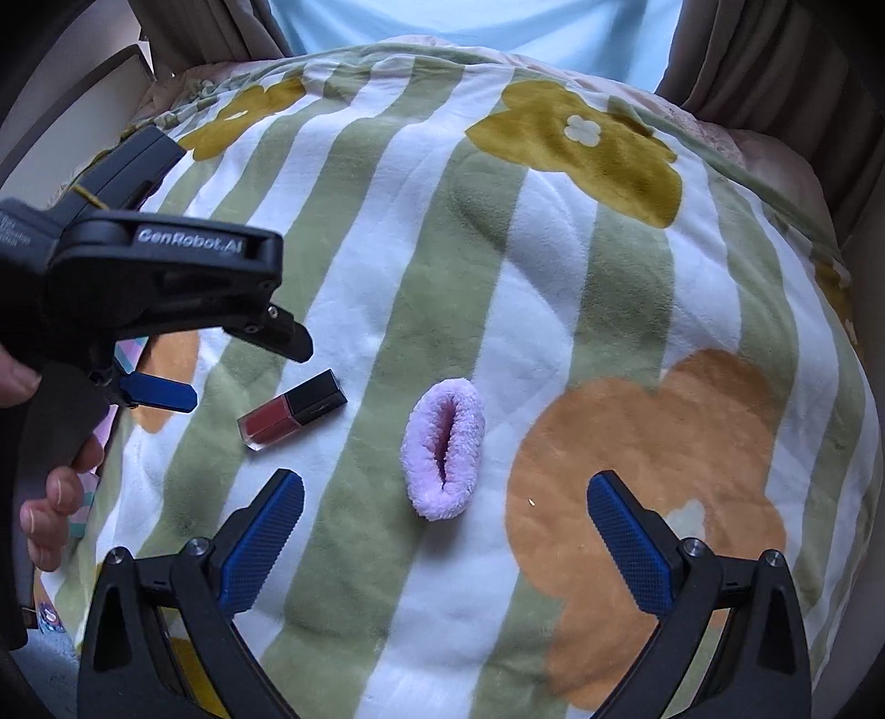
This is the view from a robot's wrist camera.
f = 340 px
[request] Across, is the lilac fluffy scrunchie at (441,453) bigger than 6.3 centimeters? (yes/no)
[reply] no
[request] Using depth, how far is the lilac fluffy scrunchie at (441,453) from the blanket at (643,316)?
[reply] Approximately 17.6 centimeters.
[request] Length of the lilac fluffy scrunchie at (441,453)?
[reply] Roughly 7.7 centimeters.
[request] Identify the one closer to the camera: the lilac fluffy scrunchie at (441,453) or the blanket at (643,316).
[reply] Closer: the lilac fluffy scrunchie
